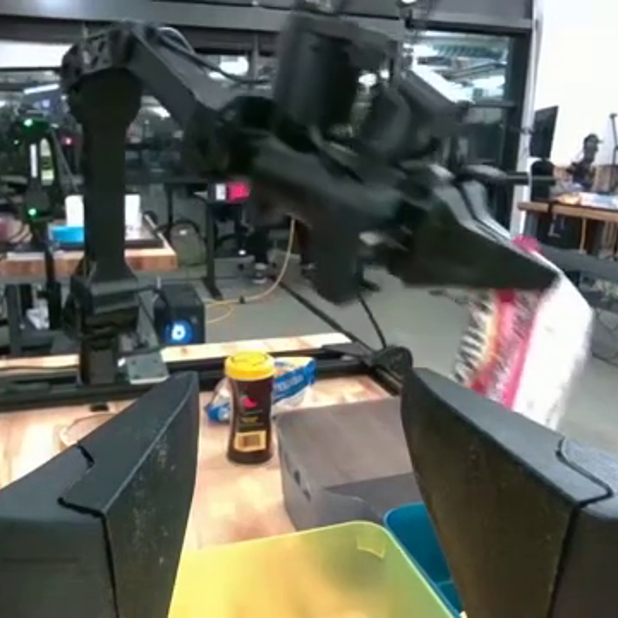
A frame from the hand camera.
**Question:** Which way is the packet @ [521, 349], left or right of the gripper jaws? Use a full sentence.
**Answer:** To bring the tool in line with the packet @ [521, 349], nudge it right.

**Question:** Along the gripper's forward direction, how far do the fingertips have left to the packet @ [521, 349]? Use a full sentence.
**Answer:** For the fingertips to be even with the packet @ [521, 349], the arm must advance 17.7 cm.

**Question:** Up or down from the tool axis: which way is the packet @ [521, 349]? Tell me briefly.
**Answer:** Move the gripper down.

